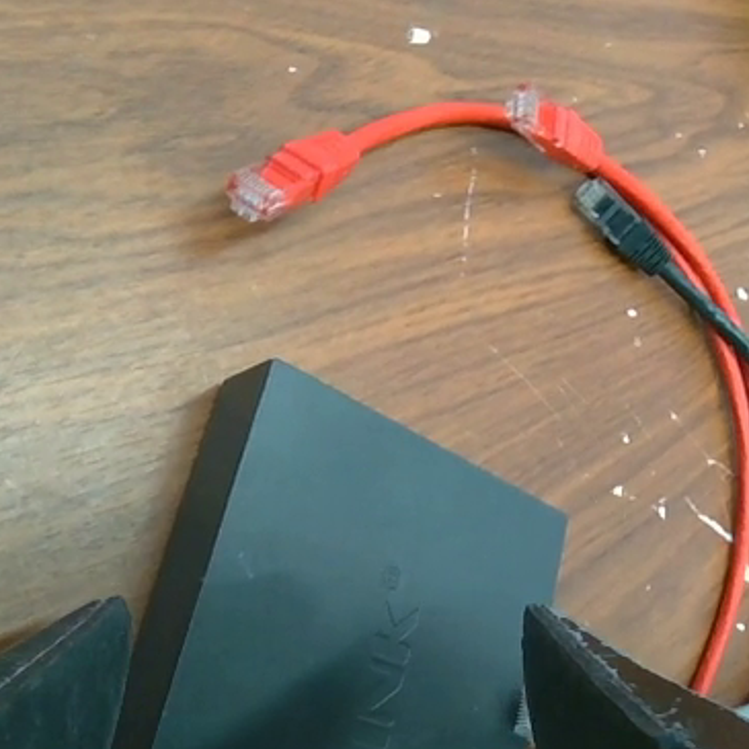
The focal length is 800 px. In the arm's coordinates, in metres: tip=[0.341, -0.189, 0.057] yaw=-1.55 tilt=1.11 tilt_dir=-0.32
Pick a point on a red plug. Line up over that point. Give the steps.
Red plug: at (306, 167)
Where the gripper would land: (268, 622)
Gap right in the image ≈ 0.009 m
Gap up in the image ≈ 0.108 m
Image right, in the arm's axes = (cos(yaw), sin(yaw)) = (cos(-1.55), sin(-1.55)) = (0.021, -1.000)
Image up, in the arm's axes = (-sin(yaw), cos(yaw)) = (1.000, 0.021)
Move = gap right × image right + gap up × image up = 0.009 × (0.021, -1.000) + 0.108 × (1.000, 0.021) = (0.108, -0.007) m
New position = tip + move = (0.341, -0.189) + (0.108, -0.007) = (0.449, -0.196) m
Distance to move = √(0.108² + (-0.007)²) = 0.108 m
Lined up to begin with (within 0.02 m)? 0.108 ≥ 0.02, so no
